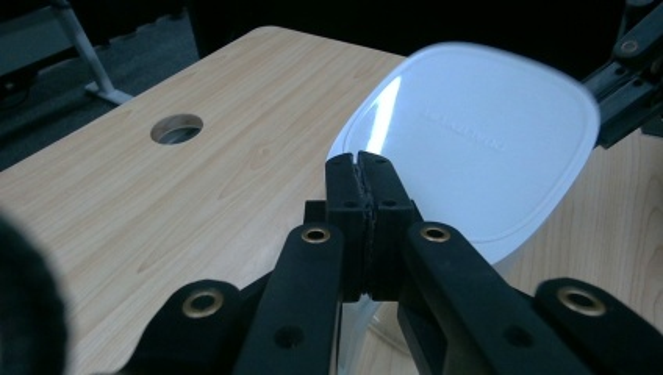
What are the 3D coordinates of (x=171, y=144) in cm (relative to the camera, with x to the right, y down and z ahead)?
(-15.1, -4.1, 31.9)

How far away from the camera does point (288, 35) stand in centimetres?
47.2

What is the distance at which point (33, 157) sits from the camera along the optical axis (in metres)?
0.30

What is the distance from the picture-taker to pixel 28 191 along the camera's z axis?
0.896 feet

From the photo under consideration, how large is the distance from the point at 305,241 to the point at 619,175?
32.2cm

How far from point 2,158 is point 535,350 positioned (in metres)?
1.75

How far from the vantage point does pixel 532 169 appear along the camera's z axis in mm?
113

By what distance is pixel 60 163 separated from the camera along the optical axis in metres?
0.30

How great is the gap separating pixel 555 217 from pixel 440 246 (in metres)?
0.23

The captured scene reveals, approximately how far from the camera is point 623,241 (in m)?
0.24

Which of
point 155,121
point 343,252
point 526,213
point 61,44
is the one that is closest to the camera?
point 343,252

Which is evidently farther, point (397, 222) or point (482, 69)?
point (482, 69)

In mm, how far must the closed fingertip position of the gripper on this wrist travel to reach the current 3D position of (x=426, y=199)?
24

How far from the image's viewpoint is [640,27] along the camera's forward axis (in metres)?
0.15

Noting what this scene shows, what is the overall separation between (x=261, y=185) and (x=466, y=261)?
0.23 metres

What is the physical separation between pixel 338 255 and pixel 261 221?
19.0cm

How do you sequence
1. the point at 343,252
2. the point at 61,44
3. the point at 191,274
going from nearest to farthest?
the point at 343,252 → the point at 191,274 → the point at 61,44

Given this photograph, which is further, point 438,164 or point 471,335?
point 438,164

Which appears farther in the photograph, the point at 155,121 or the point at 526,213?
the point at 155,121

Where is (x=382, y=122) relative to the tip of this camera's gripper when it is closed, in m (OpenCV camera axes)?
(0.010, -0.028, 0.024)

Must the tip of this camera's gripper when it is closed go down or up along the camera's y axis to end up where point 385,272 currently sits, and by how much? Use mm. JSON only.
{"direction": "down", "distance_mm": 20}

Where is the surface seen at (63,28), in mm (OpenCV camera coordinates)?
(-1019, -604, 1278)

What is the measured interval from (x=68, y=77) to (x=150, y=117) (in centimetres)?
179.4

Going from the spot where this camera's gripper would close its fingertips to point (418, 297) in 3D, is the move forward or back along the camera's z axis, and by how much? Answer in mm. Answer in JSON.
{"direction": "back", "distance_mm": 35}

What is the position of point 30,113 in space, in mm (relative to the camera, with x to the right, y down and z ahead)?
(-1305, -323, 1459)

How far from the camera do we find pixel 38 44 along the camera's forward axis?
1.26 m

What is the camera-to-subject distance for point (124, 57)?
1.78 metres
